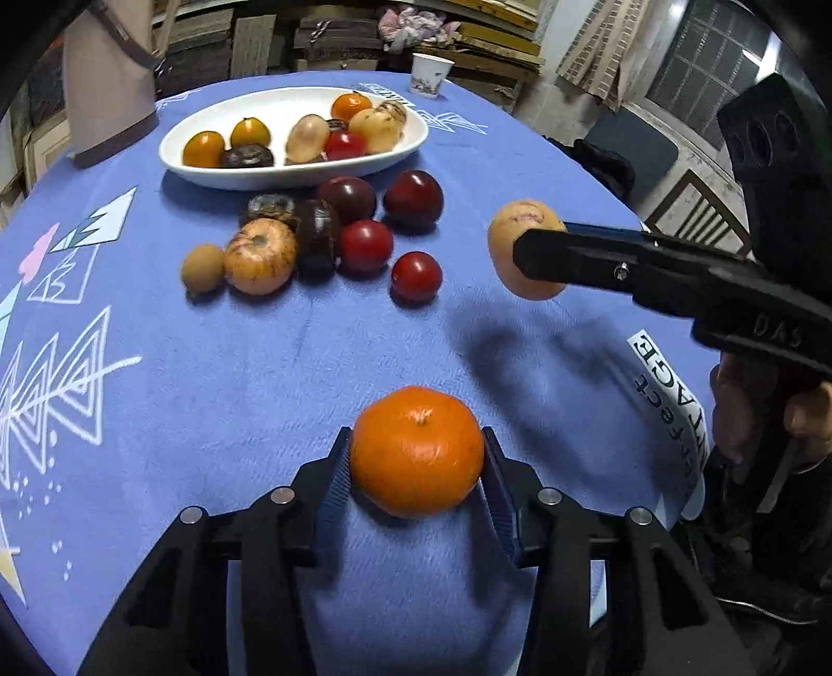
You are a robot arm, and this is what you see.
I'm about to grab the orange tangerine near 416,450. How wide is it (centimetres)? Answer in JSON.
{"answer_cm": 4.5}
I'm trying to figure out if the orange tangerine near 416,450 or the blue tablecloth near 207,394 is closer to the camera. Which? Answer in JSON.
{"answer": "orange tangerine"}
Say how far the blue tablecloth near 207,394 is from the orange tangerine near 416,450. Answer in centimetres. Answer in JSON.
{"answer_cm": 9.9}
